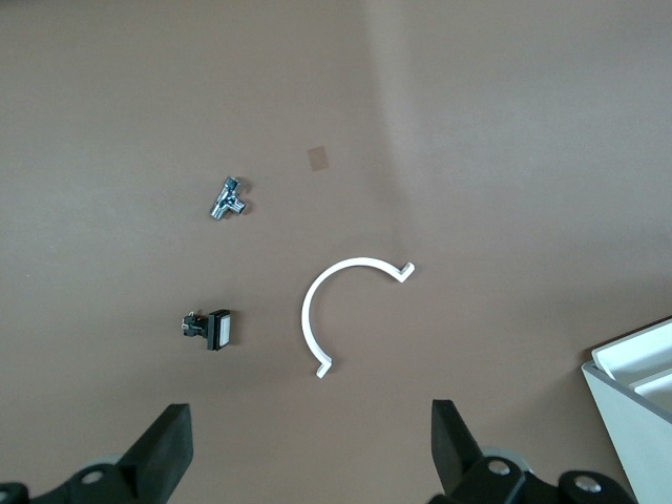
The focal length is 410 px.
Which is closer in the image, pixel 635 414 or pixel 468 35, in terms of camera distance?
pixel 635 414

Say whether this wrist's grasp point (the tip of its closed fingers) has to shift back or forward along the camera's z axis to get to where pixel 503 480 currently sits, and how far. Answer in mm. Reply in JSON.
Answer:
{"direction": "back", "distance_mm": 66}

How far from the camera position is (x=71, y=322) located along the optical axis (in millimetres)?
577

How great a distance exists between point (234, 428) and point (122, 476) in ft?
1.71

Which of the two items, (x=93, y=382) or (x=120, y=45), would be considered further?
(x=93, y=382)

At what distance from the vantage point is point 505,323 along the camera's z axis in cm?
56.3

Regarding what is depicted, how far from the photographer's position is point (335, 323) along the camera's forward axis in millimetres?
568

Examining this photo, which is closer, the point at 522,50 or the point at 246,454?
the point at 522,50

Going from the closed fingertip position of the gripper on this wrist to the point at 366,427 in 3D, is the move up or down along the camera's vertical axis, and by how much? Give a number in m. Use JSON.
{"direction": "down", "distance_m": 0.182}

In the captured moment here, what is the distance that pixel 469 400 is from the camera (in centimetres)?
57.3

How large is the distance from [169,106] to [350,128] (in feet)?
0.81

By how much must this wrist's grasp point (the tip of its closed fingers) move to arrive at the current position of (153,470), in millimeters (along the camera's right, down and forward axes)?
(-45, 1, -44)

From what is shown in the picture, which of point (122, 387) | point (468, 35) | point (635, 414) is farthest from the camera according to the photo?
point (122, 387)

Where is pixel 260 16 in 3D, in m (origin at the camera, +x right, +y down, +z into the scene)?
(-0.104, -0.319, 0.535)

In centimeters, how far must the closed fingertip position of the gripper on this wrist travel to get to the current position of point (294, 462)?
48.6

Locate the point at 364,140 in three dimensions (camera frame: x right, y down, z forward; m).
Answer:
(0.034, -0.156, 0.546)

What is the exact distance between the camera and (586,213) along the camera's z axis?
54.8 cm

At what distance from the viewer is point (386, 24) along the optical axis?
53.2 centimetres

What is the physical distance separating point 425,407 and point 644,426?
253 millimetres

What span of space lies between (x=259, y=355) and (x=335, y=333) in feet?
0.37

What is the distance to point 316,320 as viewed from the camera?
56.8cm

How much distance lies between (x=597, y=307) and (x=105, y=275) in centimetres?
68.8

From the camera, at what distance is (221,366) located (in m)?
0.58

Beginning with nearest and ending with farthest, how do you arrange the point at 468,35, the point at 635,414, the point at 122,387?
1. the point at 635,414
2. the point at 468,35
3. the point at 122,387

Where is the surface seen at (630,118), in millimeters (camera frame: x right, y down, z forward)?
(387, -184, 536)

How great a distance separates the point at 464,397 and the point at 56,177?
648mm

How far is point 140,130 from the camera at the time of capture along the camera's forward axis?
551mm
